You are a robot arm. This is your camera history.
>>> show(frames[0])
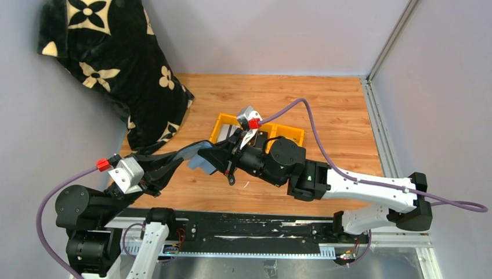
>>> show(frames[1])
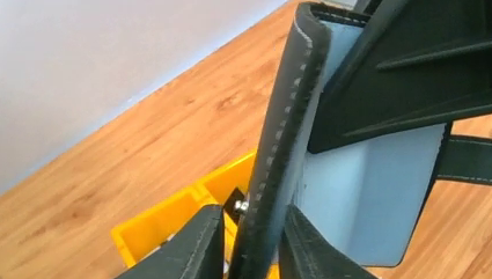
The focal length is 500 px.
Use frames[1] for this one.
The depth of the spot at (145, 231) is 63.4 cm.
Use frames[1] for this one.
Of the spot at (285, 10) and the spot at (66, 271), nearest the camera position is the spot at (66, 271).
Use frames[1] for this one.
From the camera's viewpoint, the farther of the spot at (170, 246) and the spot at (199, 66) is the spot at (199, 66).
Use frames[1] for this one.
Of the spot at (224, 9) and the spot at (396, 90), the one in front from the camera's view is the spot at (396, 90).
